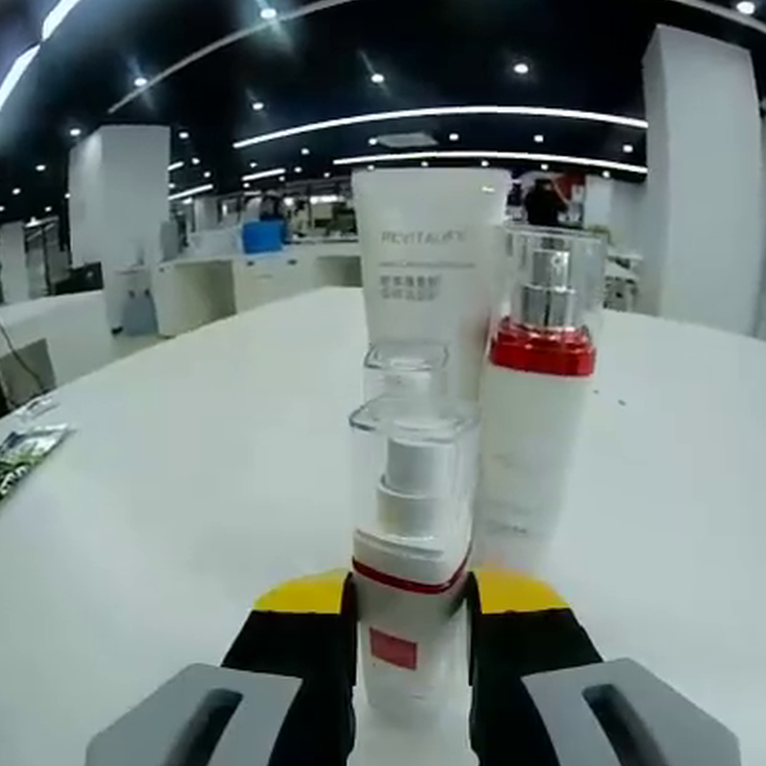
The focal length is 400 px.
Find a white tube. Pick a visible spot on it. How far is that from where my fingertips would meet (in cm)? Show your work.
Where the fingertips would meet: at (442, 561), depth: about 12.8 cm
White tube: at (429, 221), depth: about 13.5 cm
Forward = object depth - fingertip depth = 13.5 - 12.8 = 0.7 cm
Right of the fingertips: about -0.4 cm
Down from the fingertips: about -11.8 cm
Distance = sqrt(forward^2 + right^2 + down^2) = sqrt(0.7^2 + (-0.4)^2 + (-11.8)^2) = 11.8 cm
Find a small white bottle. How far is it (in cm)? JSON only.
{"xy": [544, 342], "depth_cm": 12.5}
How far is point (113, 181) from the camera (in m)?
3.034
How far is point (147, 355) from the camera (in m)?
0.544
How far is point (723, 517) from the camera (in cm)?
20.6
